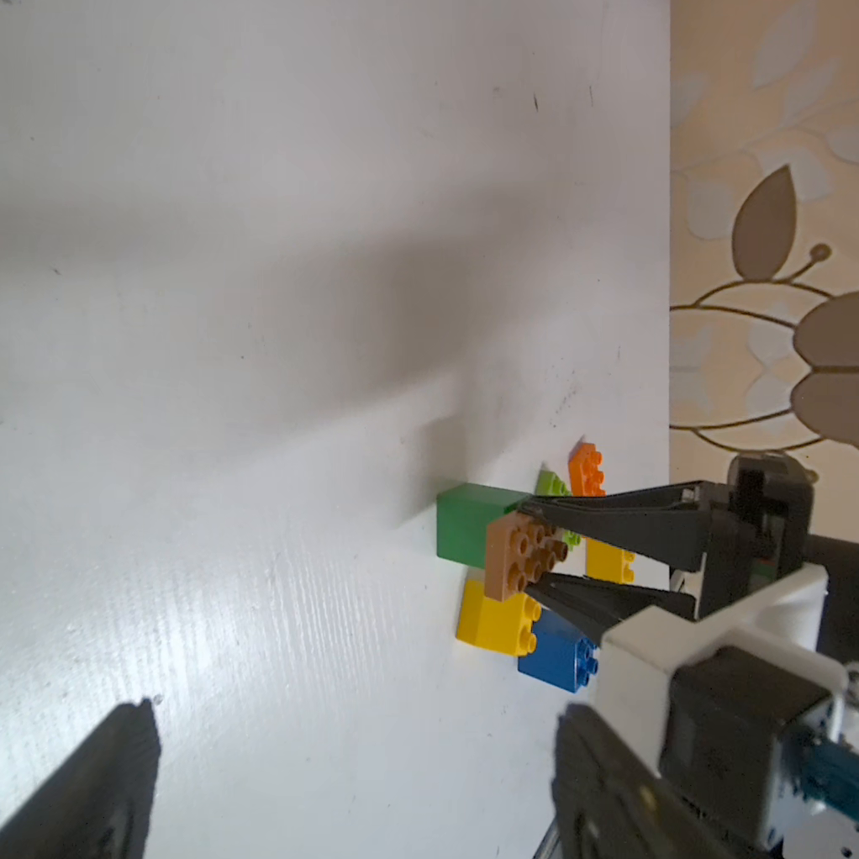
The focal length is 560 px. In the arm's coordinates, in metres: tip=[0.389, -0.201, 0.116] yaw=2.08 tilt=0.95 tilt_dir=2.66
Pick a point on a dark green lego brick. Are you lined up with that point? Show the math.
Dark green lego brick: at (472, 505)
Going straight down, the gripper lands at: (91, 604)
Error right in the image ≈ 0.179 m
Error up in the image ≈ 0.007 m
Image right, in the arm's axes = (cos(yaw), sin(yaw)) = (cos(2.08), sin(2.08)) = (-0.487, 0.873)
Image up, in the arm's axes = (-sin(yaw), cos(yaw)) = (-0.873, -0.487)
Move = error right · image right + error up · image up = 0.179 · (-0.487, 0.873) + 0.007 · (-0.873, -0.487) = (-0.093, 0.153) m
Goal = tip + move = (0.389, -0.201) + (-0.093, 0.153) = (0.296, -0.048) m
Distance to move = √((-0.093)² + 0.153²) = 0.179 m
Lined up (within 0.02 m)? 0.179 ≥ 0.02, so no
